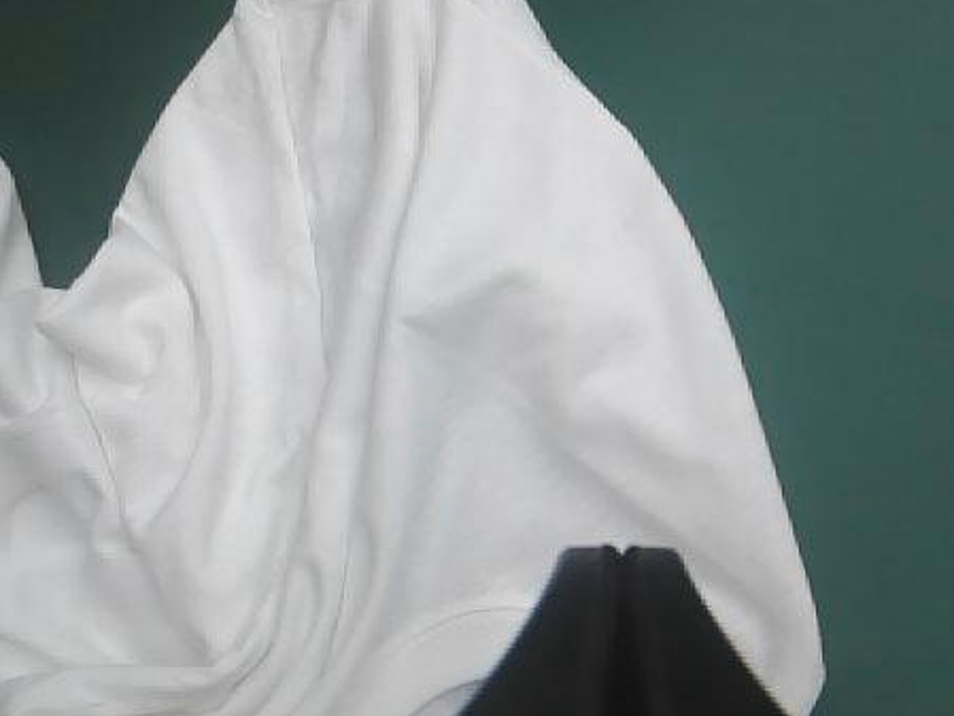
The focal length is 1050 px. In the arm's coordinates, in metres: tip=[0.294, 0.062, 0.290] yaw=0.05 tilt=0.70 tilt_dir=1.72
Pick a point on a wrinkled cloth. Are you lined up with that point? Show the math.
Wrinkled cloth: pixel (389, 343)
Spot straight below the gripper: (658, 675)
Offset right in the picture: about -0.090 m
Offset up in the picture: about 0.105 m
Picture right, in the arm's axes = (cos(yaw), sin(yaw)) = (cos(0.05), sin(0.05)) = (0.999, 0.050)
Picture up, in the arm's axes = (-sin(yaw), cos(yaw)) = (-0.050, 0.999)
Move = offset right * picture right + offset up * picture up = -0.090 * (0.999, 0.050) + 0.105 * (-0.050, 0.999) = (-0.095, 0.100) m
Goal = tip + move = (0.294, 0.062) + (-0.095, 0.100) = (0.199, 0.162) m
Distance to move = sqrt((-0.095)^2 + 0.100^2) = 0.138 m
Lined up (within 0.02 m)? 0.138 >= 0.02, so no
